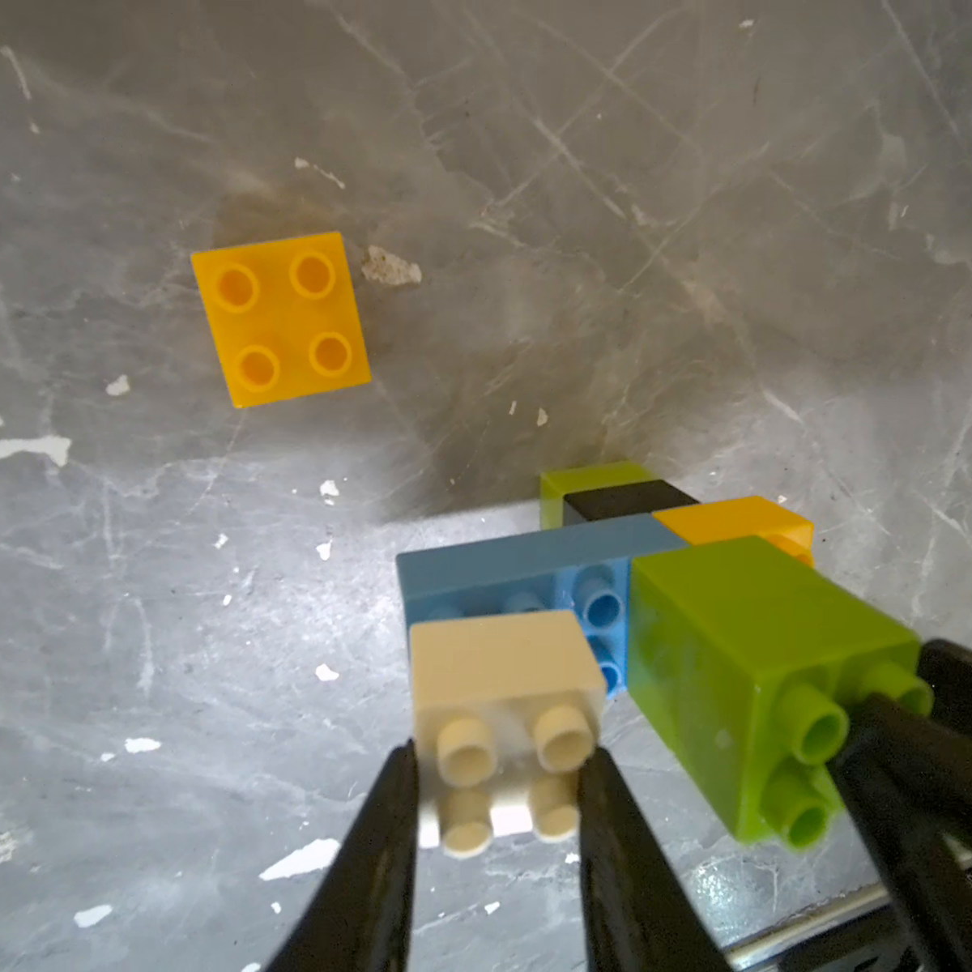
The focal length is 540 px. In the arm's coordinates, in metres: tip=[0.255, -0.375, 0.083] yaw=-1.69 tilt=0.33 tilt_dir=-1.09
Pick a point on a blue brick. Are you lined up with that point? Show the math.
Blue brick: at (563, 569)
Going straight down, the gripper lands at: (489, 781)
Offset right in the image ≈ 0.022 m
Offset up in the image ≈ 0.026 m
Image right, in the arm's axes = (cos(yaw), sin(yaw)) = (cos(-1.69), sin(-1.69)) = (-0.119, -0.993)
Image up, in the arm's axes = (-sin(yaw), cos(yaw)) = (0.993, -0.119)
Move = offset right * image right + offset up * image up = 0.022 * (-0.119, -0.993) + 0.026 * (0.993, -0.119) = (0.023, -0.025) m
Target = tip + move = (0.255, -0.375) + (0.023, -0.025) = (0.278, -0.400) m
Distance to move = sqrt(0.023^2 + (-0.025)^2) = 0.034 m
Lined up (within 0.02 m)? 0.034 >= 0.02, so no
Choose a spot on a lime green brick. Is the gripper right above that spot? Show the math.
Lime green brick: at (757, 650)
Going straight down, the gripper lands at: (489, 781)
Offset right in the image ≈ 0.041 m
Offset up in the image ≈ 0.025 m
Image right, in the arm's axes = (cos(yaw), sin(yaw)) = (cos(-1.69), sin(-1.69)) = (-0.119, -0.993)
Image up, in the arm's axes = (-sin(yaw), cos(yaw)) = (0.993, -0.119)
Move = offset right * image right + offset up * image up = 0.041 * (-0.119, -0.993) + 0.025 * (0.993, -0.119) = (0.020, -0.044) m
Target = tip + move = (0.255, -0.375) + (0.020, -0.044) = (0.275, -0.419) m
Distance to move = sqrt(0.020^2 + (-0.044)^2) = 0.048 m
Lined up (within 0.02 m)? 0.048 >= 0.02, so no
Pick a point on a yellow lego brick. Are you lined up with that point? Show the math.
Yellow lego brick: at (277, 292)
Going straight down, the gripper lands at: (489, 781)
Offset right in the image ≈ -0.031 m
Offset up in the image ≈ 0.078 m
Image right, in the arm's axes = (cos(yaw), sin(yaw)) = (cos(-1.69), sin(-1.69)) = (-0.119, -0.993)
Image up, in the arm's axes = (-sin(yaw), cos(yaw)) = (0.993, -0.119)
Move = offset right * image right + offset up * image up = -0.031 * (-0.119, -0.993) + 0.078 * (0.993, -0.119) = (0.081, 0.022) m
Target = tip + move = (0.255, -0.375) + (0.081, 0.022) = (0.336, -0.353) m
Distance to move = sqrt(0.081^2 + 0.022^2) = 0.084 m
Lined up (within 0.02 m)? 0.084 >= 0.02, so no
